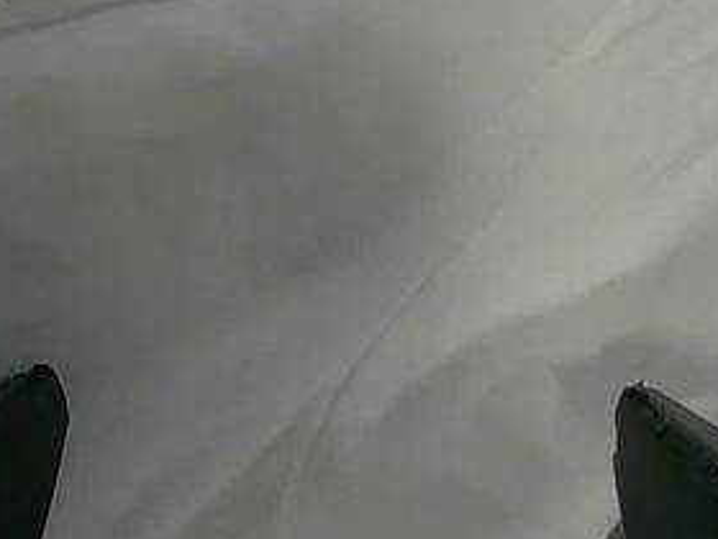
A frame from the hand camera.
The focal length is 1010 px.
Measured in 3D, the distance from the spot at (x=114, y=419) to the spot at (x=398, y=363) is 6.1 centimetres.
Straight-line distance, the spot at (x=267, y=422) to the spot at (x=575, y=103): 9.6 centimetres.
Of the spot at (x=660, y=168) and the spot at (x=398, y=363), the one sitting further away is the spot at (x=660, y=168).
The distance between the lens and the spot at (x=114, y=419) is 16.4 centimetres.
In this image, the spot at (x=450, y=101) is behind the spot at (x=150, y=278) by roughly 3.3 centimetres.
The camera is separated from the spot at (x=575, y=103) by 21.8 centimetres.
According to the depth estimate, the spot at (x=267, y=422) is 18.4 centimetres from the camera.
